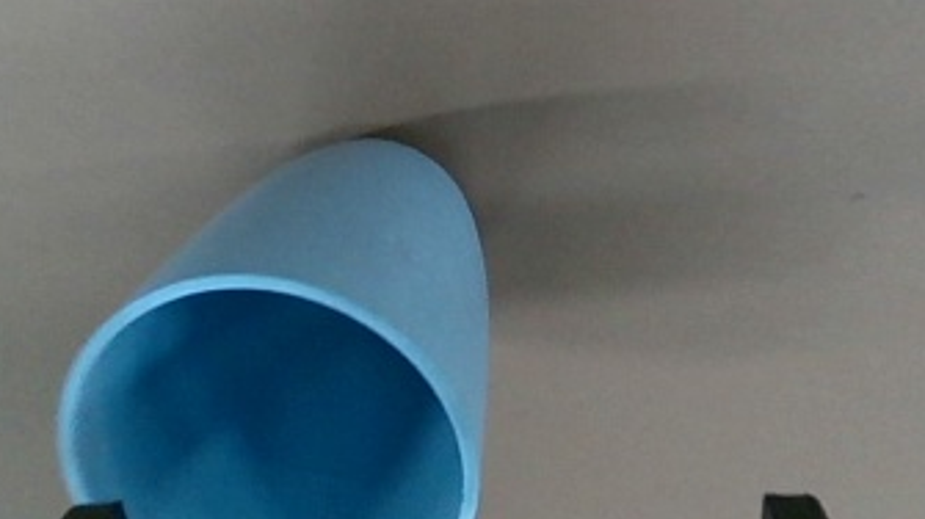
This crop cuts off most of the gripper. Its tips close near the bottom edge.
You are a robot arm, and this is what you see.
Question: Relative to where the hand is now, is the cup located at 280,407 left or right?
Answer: left

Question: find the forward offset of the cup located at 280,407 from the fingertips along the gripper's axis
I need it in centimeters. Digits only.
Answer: 9.2

